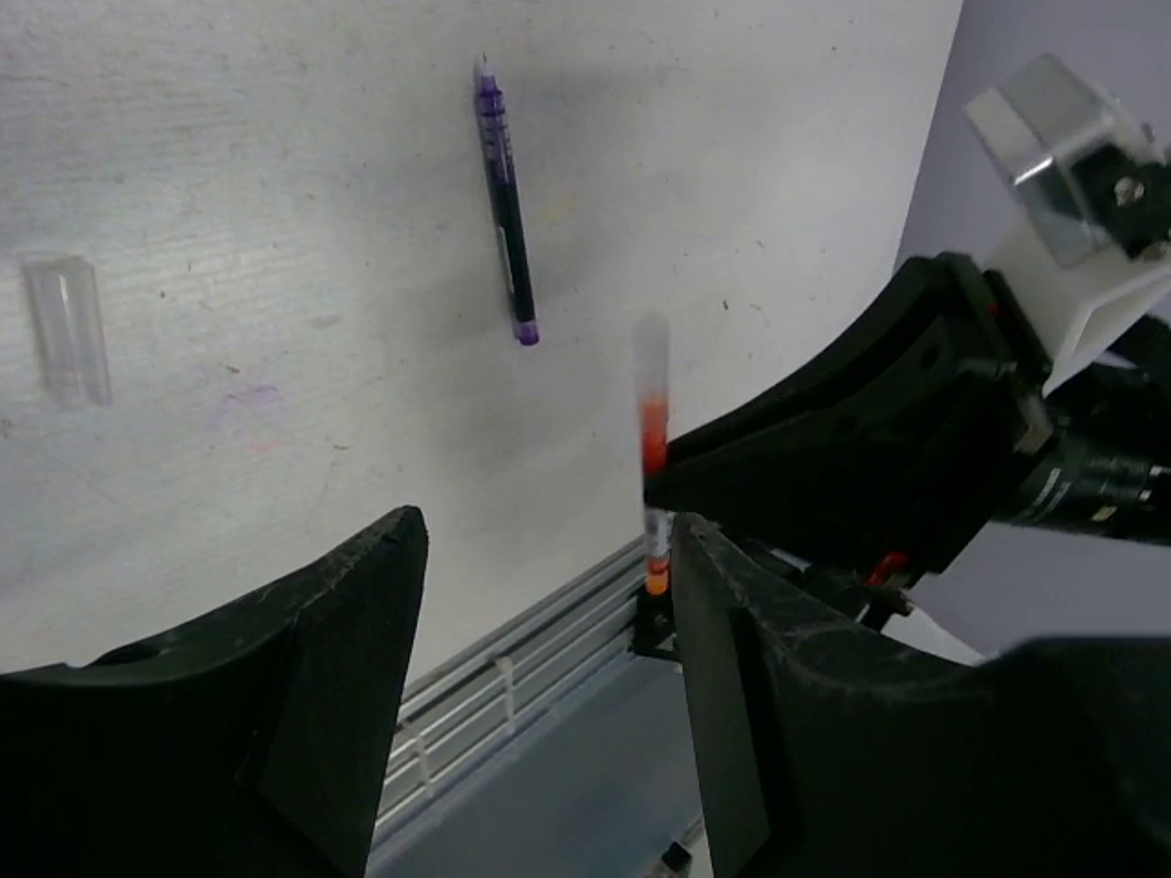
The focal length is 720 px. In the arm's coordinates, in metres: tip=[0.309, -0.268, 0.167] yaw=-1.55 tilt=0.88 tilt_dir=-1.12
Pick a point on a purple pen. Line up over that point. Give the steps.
Purple pen: pixel (489, 99)
Spot straight below the gripper: (222, 335)
Gap right in the image ≈ 0.113 m
Gap up in the image ≈ 0.062 m
Image right, in the arm's axes = (cos(yaw), sin(yaw)) = (cos(-1.55), sin(-1.55)) = (0.021, -1.000)
Image up, in the arm's axes = (-sin(yaw), cos(yaw)) = (1.000, 0.021)
Move = gap right · image right + gap up · image up = 0.113 · (0.021, -1.000) + 0.062 · (1.000, 0.021) = (0.064, -0.112) m
Goal = tip + move = (0.309, -0.268) + (0.064, -0.112) = (0.373, -0.380) m
Length of the move = √(0.064² + (-0.112)²) = 0.129 m
Already lined up (within 0.02 m)? 0.129 ≥ 0.02, so no
